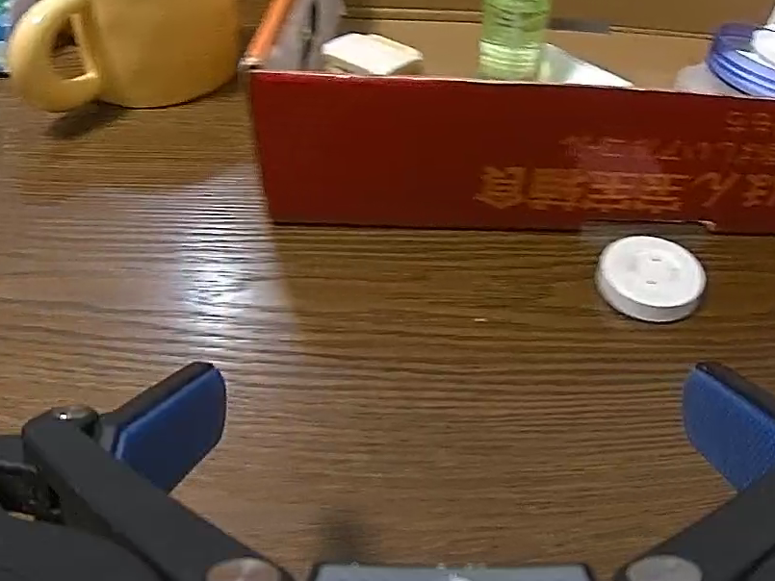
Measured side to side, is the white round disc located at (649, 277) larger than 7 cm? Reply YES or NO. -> NO
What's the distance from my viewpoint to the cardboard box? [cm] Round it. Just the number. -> 27
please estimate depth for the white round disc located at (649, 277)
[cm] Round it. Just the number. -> 27
